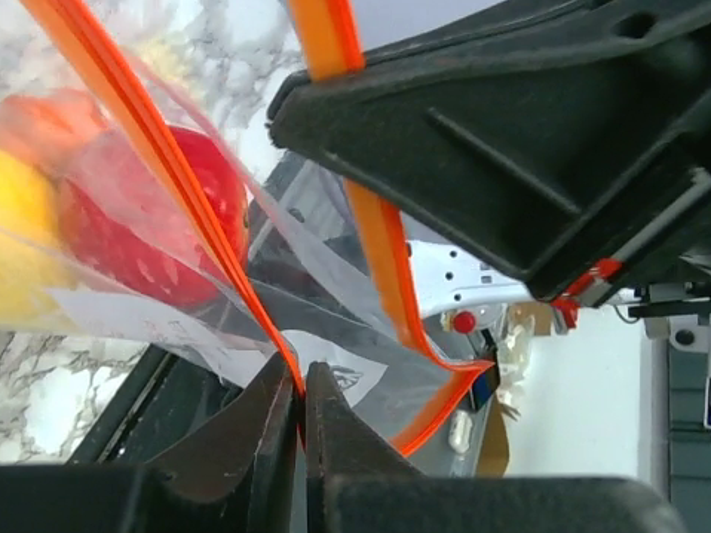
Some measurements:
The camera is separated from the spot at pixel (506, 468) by 2543 millimeters.
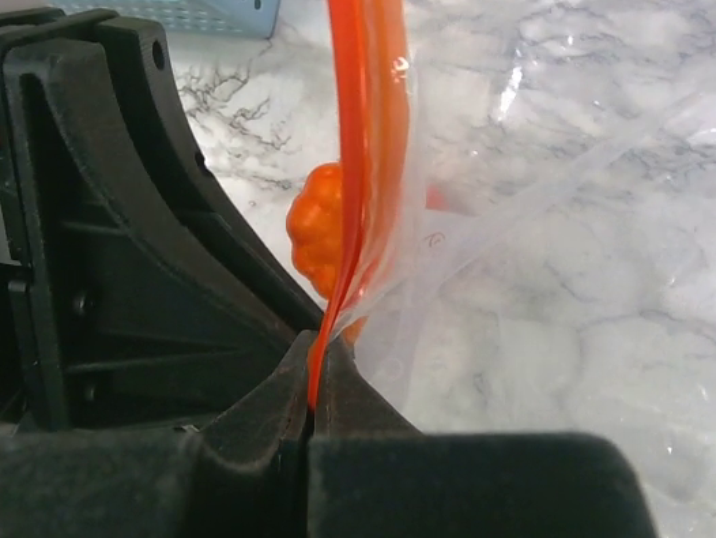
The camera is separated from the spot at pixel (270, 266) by 160 millimeters.
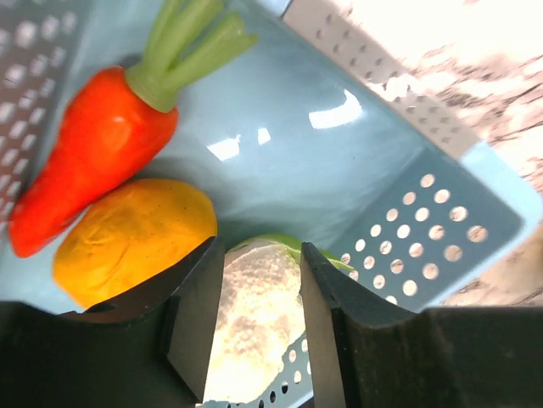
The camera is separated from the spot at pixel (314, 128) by 191 millimeters.
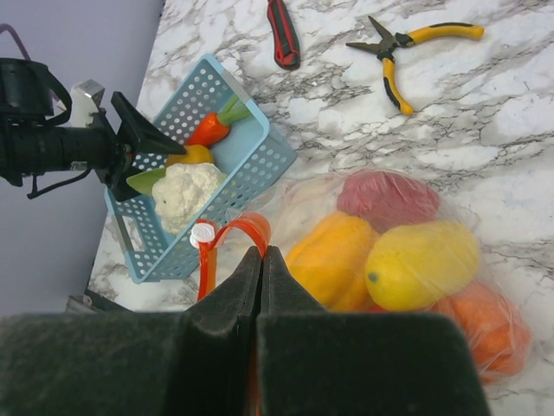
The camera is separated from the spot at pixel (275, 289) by 97 millimeters.
